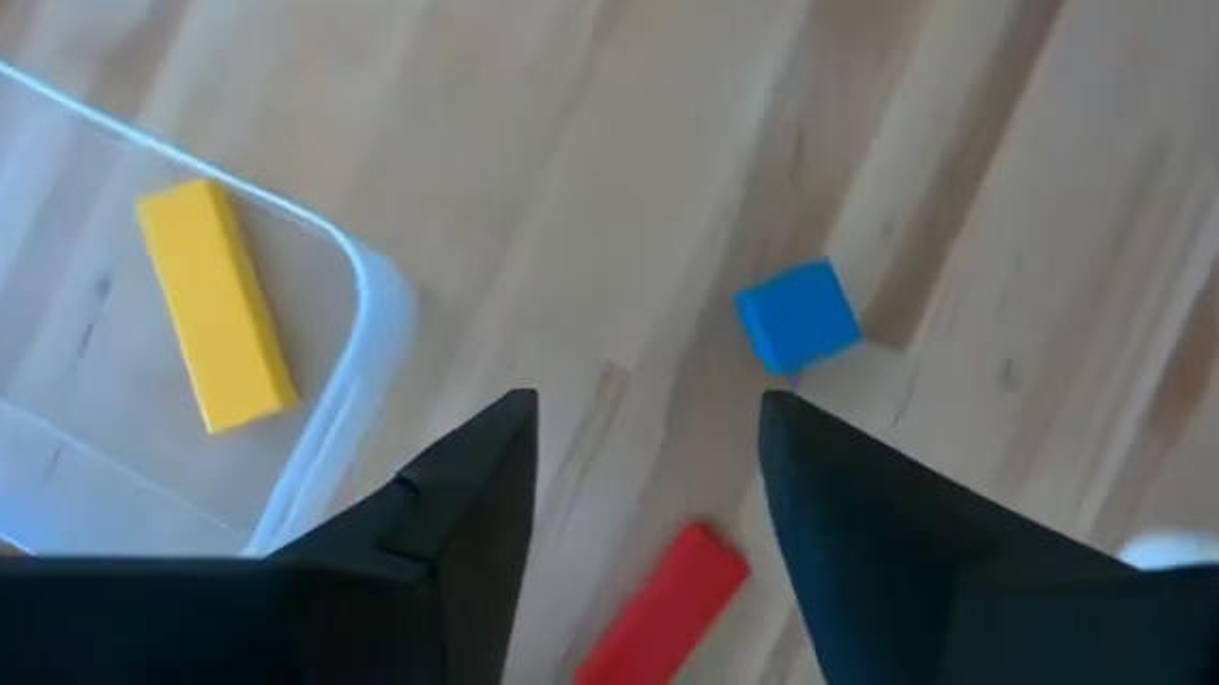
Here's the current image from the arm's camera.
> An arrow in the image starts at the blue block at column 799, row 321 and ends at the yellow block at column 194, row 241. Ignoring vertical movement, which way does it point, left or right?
Left.
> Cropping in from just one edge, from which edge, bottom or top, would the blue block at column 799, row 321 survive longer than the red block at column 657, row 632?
Bottom.
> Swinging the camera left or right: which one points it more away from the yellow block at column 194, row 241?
Right.
